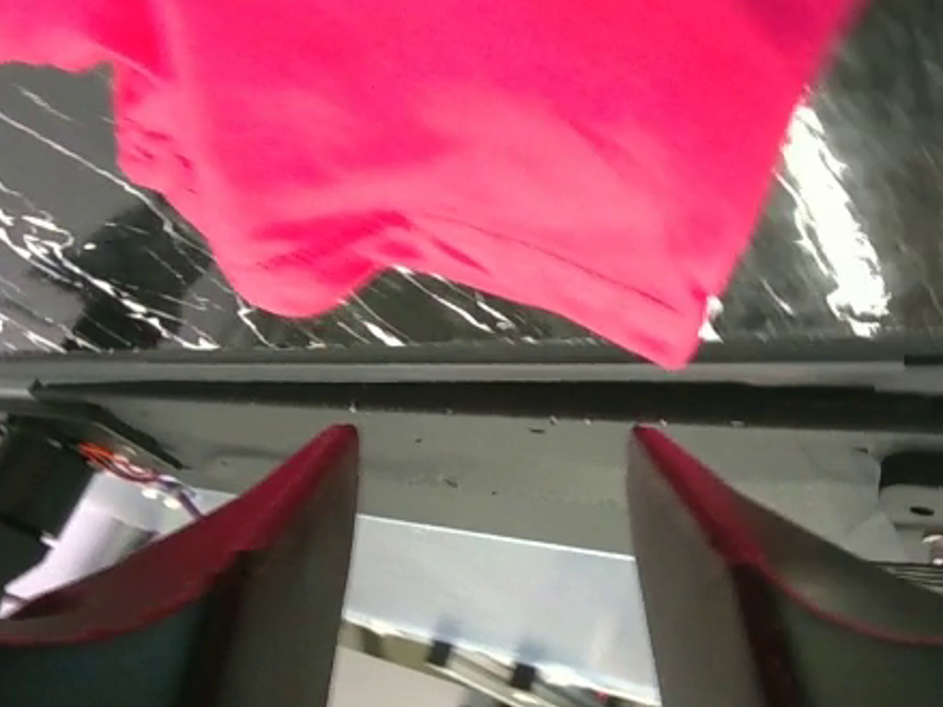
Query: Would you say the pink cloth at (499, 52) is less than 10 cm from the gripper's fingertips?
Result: Yes
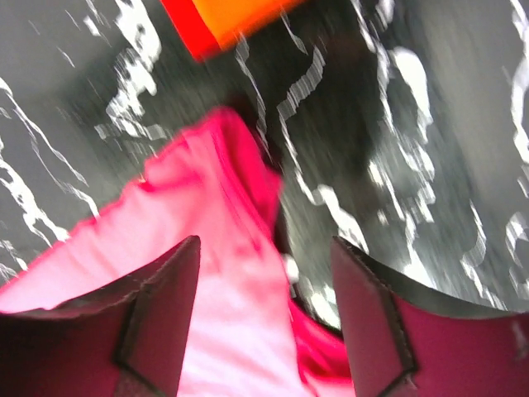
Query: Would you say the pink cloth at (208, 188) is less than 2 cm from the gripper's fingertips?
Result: No
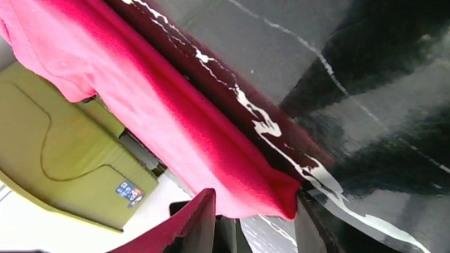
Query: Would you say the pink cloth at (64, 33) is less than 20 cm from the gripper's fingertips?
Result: Yes
